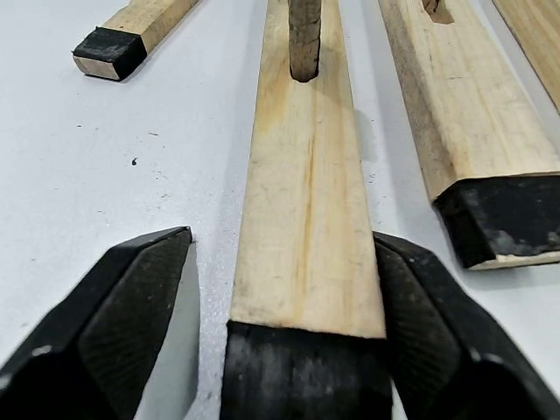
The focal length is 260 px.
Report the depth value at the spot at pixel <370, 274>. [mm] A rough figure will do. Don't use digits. Seventy-two millimetres.
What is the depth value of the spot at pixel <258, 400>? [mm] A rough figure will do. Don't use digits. Sixty-one millimetres.
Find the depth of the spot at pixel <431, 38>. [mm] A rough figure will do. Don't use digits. One hundred twenty-seven millimetres.
